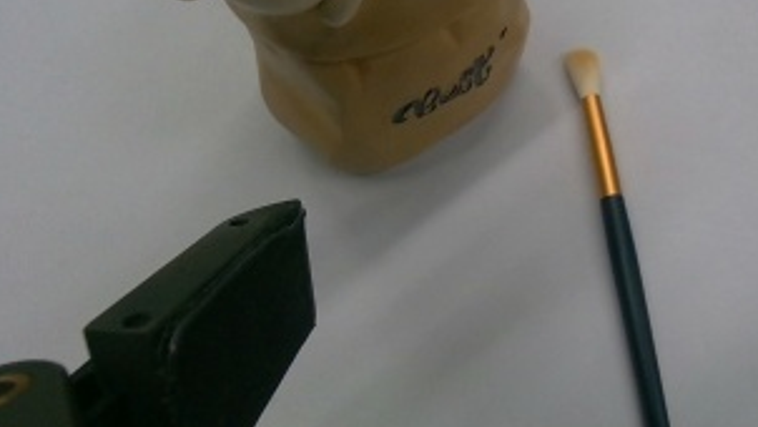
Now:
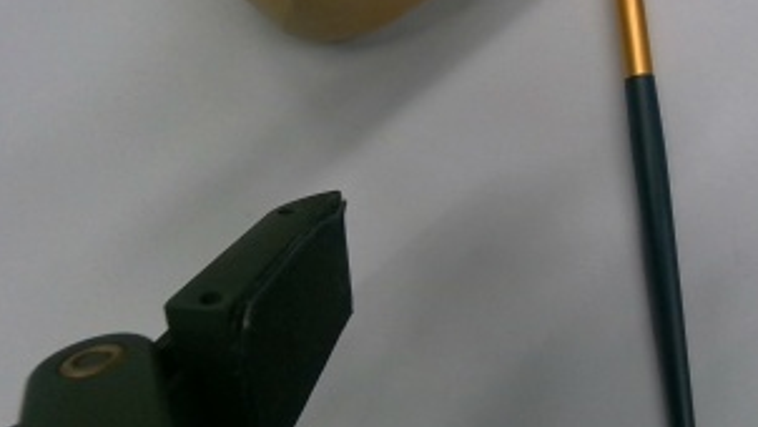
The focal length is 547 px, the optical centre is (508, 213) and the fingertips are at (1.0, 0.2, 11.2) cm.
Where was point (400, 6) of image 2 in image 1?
[420, 145]
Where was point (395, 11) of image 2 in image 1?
[416, 149]
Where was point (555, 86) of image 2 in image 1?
[544, 206]
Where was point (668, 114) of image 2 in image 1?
[637, 227]
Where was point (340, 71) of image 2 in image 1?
[368, 197]
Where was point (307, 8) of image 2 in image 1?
[352, 144]
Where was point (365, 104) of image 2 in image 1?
[387, 222]
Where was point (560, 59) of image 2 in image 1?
[547, 185]
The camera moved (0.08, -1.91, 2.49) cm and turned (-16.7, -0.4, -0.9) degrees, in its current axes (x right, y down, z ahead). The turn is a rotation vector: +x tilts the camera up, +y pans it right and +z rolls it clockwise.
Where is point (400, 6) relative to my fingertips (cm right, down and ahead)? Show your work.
In image 1: (420, 145)
Lens distortion: small
Corrected for the turn = (420, 145) rotated by (16.7, 0.4, 0.9) degrees = (419, -29)
Shift in y = -29 - 6 = -35 px
Pixels from centre = -29 - 213 = -242 px
Depth = (focal length × move down - pixels from centre × move ahead) / shift = (547 × (-1.91) - (-242) × 2.49) / (-35) = (-1044.77 - (-602.58)) / (-35) = -442.19 / (-35) = 12.6 cm
Right of the camera = (x - centre x) × depth / focal length = (400 - 508) × 12.6 / 547 = -2.5 cm
Down from the camera = (y - centre y) × depth / focal length = (6 - 213) × 12.6 / 547 = -4.8 cm
From the fingertips = (right, down, depth) - fingertips = (-2.5, -4.8, 12.6) - (1.0, 0.2, 11.2) = (-3.5, -5.0, 1.4) cm
Is that point where the fingertips would close? no
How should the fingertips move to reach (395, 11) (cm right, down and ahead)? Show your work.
In image 1: (416, 149)
Lens distortion: small
Corrected for the turn = (416, 149) rotated by (16.7, 0.4, 0.9) degrees = (415, -25)
Shift in y = -25 - 11 = -36 px
Pixels from centre = -25 - 213 = -238 px
Depth = (focal length × move down - pixels from centre × move ahead) / shift = (547 × (-1.91) - (-238) × 2.49) / (-36) = (-1044.77 - (-592.62)) / (-36) = -452.15 / (-36) = 12.6 cm
Right of the camera = (x - centre x) × depth / focal length = (395 - 508) × 12.6 / 547 = -2.6 cm
Down from the camera = (y - centre y) × depth / focal length = (11 - 213) × 12.6 / 547 = -4.7 cm
From the fingertips = (right, down, depth) - fingertips = (-2.6, -4.7, 12.6) - (1.0, 0.2, 11.2) = (-3.6, -4.9, 1.4) cm
Is that point where the fingertips would close? no
